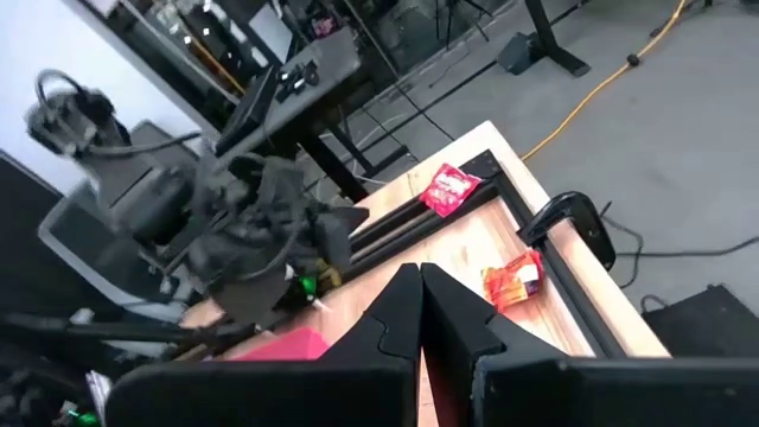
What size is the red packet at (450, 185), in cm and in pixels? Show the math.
Actual span ~ 6.7 cm
Edge pixels: (433, 208), (462, 172)
Span in the image = sqrt((462 - 433)**2 + (208 - 172)**2) = 46 px
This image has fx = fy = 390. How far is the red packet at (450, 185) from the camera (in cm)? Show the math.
Distance = focal length * actual span / span in the image = 390 * 6.7 / 46 = 56.8 cm
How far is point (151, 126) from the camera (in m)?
3.21
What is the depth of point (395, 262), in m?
0.55
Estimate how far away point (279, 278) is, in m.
0.35
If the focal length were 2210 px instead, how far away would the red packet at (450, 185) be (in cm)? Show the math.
Distance = focal length * actual span / span in the image = 2210 * 6.7 / 46 = 321.9 cm
